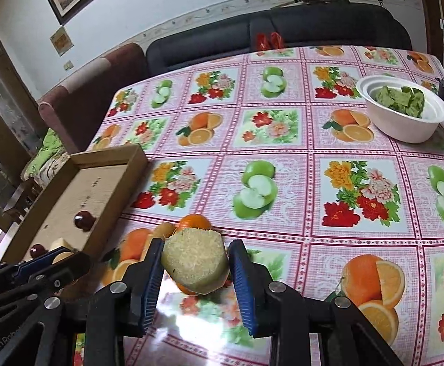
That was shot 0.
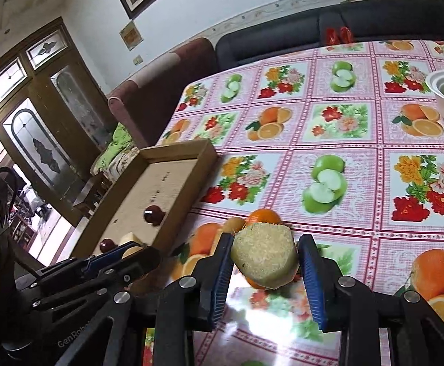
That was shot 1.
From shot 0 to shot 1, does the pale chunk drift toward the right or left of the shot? right
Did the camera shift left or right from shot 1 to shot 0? right
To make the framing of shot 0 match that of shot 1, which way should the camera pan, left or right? left
